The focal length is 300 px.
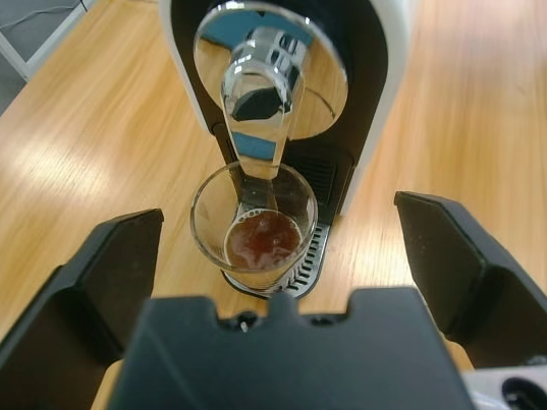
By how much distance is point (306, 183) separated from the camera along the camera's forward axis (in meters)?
0.174

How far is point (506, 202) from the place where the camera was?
0.282m

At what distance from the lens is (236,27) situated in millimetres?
111

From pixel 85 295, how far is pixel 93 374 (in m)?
0.023

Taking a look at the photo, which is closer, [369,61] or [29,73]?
[369,61]

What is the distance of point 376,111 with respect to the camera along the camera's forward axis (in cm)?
13.5

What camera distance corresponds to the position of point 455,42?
38.6cm

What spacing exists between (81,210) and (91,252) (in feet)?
0.870

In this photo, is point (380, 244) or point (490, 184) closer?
point (380, 244)

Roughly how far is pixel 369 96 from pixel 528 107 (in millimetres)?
322

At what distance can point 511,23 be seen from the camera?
397 millimetres

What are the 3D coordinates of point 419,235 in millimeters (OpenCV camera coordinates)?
(50, 10, 102)

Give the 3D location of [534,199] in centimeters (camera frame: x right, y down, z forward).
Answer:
(24.8, -0.5, 28.2)

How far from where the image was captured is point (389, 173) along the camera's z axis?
0.304m

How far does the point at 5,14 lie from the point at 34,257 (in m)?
2.336

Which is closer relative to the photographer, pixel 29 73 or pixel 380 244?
pixel 380 244

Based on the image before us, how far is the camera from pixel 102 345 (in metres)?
0.079

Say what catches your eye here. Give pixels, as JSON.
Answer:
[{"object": "clear glass", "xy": [254, 227]}]
